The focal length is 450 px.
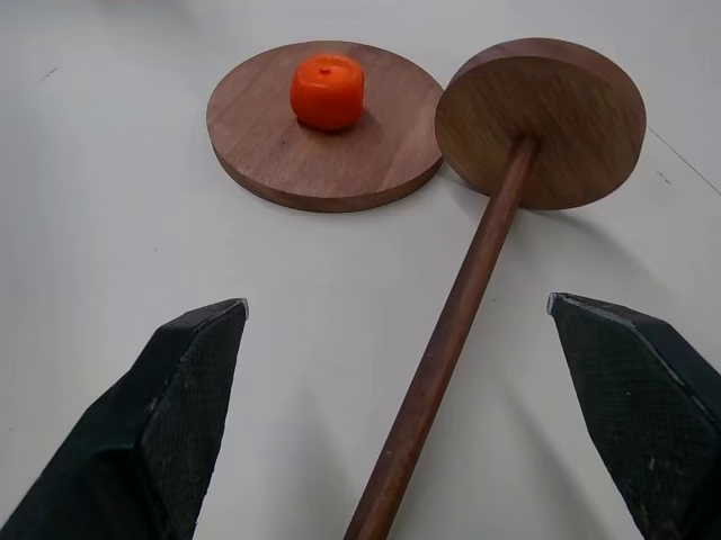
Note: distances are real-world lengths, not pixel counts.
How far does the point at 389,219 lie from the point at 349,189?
0.03m

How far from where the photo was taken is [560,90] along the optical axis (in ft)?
0.55

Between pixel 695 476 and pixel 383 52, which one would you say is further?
pixel 383 52

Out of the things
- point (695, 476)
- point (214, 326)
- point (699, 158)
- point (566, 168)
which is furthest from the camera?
point (699, 158)

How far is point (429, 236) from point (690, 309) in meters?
0.12

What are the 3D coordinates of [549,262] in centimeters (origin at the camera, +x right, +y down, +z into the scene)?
(9.4, -0.4, 21.5)

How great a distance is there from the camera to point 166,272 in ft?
0.66

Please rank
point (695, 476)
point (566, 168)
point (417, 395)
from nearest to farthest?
point (695, 476) → point (417, 395) → point (566, 168)

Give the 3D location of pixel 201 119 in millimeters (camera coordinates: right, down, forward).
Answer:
(-89, -87, 256)

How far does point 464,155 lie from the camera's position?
21.5cm

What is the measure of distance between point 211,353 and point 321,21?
0.31 m

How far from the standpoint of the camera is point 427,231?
222 millimetres

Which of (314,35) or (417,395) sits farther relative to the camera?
(314,35)

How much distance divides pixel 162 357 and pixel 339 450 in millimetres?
104

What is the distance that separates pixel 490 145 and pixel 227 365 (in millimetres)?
163

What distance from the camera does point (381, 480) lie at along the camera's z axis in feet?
0.38

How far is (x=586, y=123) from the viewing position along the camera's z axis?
17.5 centimetres

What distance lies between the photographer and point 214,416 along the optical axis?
0.267 ft

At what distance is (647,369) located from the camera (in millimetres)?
69

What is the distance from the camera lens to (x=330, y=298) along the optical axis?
197 mm

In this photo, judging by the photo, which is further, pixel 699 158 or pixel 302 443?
pixel 699 158

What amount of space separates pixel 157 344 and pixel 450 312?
93 millimetres

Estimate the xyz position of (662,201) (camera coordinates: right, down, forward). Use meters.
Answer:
(0.173, -0.038, 0.246)
